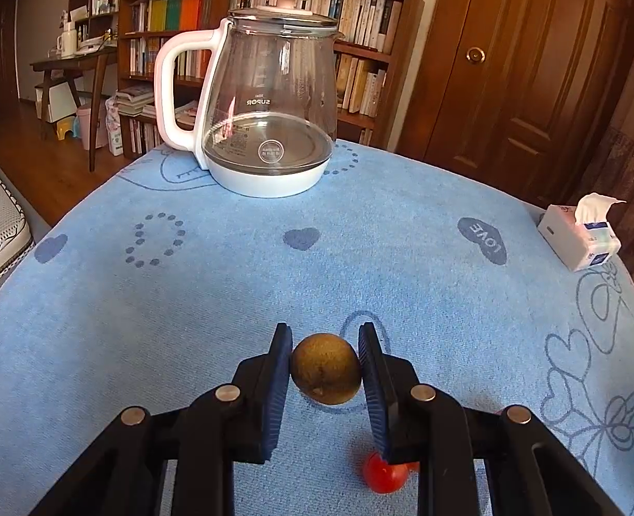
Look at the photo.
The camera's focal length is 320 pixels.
**Question:** Depth of the spot at pixel (73, 151) from the viewer, in centimetres?
**Answer:** 179.2 centimeters

**Question:** Which of the two, the small round brown fruit at (325, 369) or the blue cloth at (224, 271), is further from the camera?
**Answer:** The blue cloth

**Question:** From the spot at pixel (143, 132), how far is the spot at pixel (73, 151), in centimetres?
**Answer:** 78.7 centimeters

**Question:** i need the depth for the tissue box at (579, 238)
Measure in centimetres.
**Answer:** 30.6 centimeters

